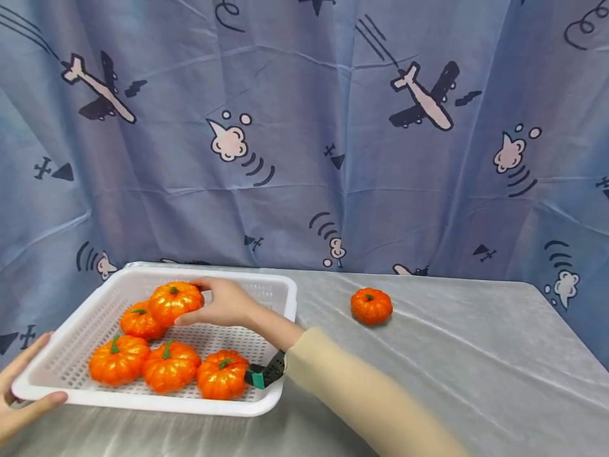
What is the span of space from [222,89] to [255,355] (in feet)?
1.783

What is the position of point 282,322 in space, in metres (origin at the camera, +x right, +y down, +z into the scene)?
(-0.030, 0.143, 0.417)

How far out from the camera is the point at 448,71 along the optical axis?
526 mm

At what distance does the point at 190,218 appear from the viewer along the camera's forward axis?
0.693 meters

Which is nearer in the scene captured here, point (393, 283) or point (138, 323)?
point (138, 323)

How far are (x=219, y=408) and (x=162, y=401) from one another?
7.2 cm

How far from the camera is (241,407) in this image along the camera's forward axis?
1.272 ft

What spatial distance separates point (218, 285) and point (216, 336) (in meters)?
0.173

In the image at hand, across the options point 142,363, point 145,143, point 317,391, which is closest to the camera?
point 317,391

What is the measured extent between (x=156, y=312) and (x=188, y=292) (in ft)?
0.180

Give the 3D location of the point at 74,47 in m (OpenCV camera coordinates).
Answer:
(-0.392, -0.342, 0.536)

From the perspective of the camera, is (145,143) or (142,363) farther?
(145,143)

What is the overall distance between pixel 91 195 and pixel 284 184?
15.20 inches

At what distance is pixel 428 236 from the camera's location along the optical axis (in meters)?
0.688

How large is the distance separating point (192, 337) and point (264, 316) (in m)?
0.250

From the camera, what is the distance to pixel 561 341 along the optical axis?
0.585 metres

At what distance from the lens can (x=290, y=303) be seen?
52.8 centimetres

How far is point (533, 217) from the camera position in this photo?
0.669m

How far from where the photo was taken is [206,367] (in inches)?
18.62

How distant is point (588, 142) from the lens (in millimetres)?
550

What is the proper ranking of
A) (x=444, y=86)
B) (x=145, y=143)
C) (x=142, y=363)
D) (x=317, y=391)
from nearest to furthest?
(x=317, y=391)
(x=142, y=363)
(x=444, y=86)
(x=145, y=143)

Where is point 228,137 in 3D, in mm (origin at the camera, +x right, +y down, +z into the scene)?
(-152, -201, 613)

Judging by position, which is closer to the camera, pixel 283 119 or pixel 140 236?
pixel 283 119
